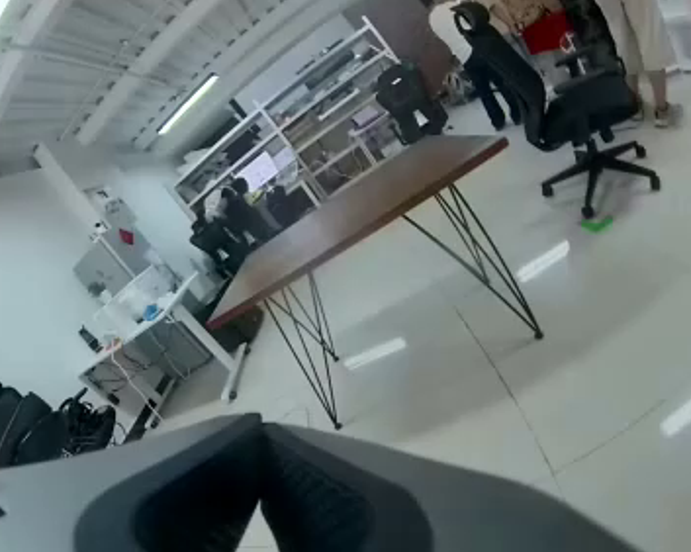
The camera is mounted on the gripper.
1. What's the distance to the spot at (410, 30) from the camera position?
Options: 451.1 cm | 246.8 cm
451.1 cm
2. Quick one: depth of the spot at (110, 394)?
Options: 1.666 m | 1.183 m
1.666 m
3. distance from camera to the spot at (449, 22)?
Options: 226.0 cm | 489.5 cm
226.0 cm
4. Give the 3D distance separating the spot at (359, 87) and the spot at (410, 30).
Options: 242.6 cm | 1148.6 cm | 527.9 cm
242.6 cm
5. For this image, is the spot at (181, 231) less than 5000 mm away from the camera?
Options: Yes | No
Yes
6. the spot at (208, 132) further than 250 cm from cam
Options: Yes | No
Yes
